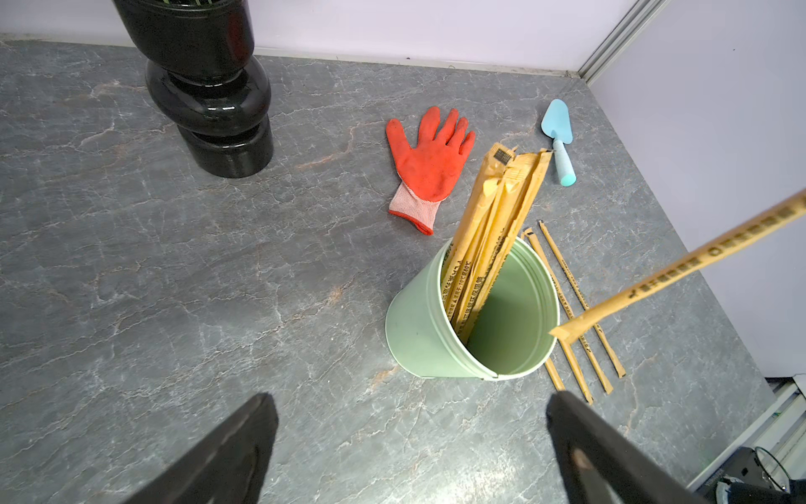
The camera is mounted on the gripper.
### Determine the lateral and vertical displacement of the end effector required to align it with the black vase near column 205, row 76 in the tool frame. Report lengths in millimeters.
167 mm to the left, 101 mm up

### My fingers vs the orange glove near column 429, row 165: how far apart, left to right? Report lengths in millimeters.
35 mm to the right

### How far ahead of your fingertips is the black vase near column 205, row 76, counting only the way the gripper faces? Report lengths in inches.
8.2 in

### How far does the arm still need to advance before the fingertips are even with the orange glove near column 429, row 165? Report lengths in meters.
0.372 m

